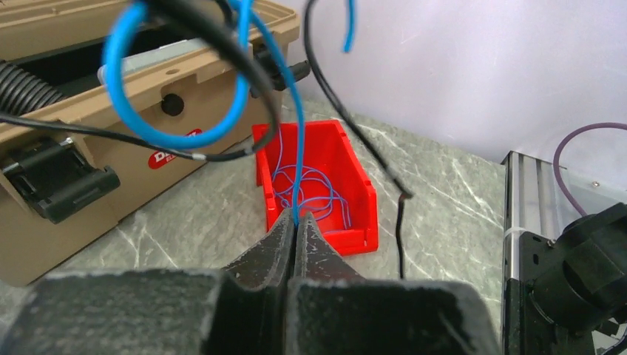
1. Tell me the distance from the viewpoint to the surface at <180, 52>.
391 millimetres
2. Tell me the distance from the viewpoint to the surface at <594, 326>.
314 millimetres
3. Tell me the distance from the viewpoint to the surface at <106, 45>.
426 millimetres
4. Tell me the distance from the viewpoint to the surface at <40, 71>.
385 millimetres
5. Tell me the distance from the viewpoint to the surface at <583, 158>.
524 millimetres
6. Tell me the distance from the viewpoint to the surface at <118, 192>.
347 millimetres
